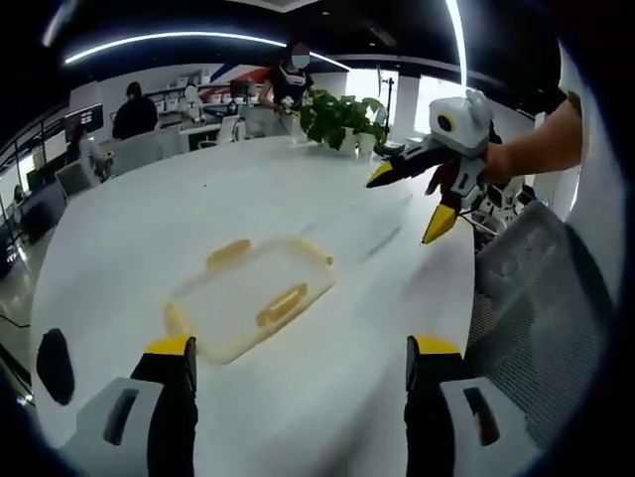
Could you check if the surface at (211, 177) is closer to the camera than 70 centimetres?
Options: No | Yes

Yes

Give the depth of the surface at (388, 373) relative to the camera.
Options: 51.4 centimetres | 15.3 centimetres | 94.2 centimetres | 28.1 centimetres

15.3 centimetres

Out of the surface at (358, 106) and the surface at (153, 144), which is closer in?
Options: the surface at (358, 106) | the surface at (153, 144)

the surface at (358, 106)

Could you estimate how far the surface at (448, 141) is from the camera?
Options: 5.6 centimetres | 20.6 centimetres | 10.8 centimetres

20.6 centimetres

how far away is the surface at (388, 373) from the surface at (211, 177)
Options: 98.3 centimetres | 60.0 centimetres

60.0 centimetres

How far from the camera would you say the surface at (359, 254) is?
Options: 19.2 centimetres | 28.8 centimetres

28.8 centimetres

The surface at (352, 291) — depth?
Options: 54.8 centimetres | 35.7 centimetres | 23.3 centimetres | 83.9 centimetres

23.3 centimetres

